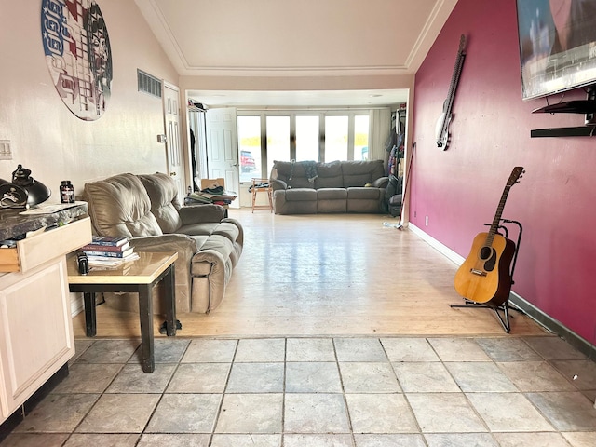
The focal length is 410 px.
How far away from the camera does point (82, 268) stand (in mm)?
2102

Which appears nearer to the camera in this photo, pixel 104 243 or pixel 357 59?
pixel 104 243

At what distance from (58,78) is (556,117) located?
324 centimetres

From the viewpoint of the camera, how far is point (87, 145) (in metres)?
3.09

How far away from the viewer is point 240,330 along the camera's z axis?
2.68 metres

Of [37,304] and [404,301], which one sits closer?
[37,304]

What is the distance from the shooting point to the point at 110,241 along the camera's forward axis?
230 cm

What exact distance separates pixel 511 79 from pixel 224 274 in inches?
103

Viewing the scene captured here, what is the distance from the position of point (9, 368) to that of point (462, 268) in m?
2.74

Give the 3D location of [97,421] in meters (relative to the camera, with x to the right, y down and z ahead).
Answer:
(-0.87, 0.86, 1.79)

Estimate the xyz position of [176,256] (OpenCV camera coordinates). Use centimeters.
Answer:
(-74, 20, 249)

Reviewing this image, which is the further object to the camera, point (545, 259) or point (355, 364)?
point (545, 259)

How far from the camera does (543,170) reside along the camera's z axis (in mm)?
2752

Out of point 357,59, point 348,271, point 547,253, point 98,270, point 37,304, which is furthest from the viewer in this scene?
point 357,59

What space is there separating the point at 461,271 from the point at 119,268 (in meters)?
2.30

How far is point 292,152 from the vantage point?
341 inches

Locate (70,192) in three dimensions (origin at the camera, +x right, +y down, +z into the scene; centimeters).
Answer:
(-115, -16, 207)

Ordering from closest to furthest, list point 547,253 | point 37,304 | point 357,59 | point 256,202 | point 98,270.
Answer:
1. point 37,304
2. point 98,270
3. point 547,253
4. point 357,59
5. point 256,202

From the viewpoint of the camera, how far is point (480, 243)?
292 centimetres

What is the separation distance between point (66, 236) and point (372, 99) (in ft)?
21.6

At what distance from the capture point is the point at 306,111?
8.51m

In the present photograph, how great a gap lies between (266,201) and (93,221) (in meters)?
5.76

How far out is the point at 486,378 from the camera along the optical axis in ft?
6.91
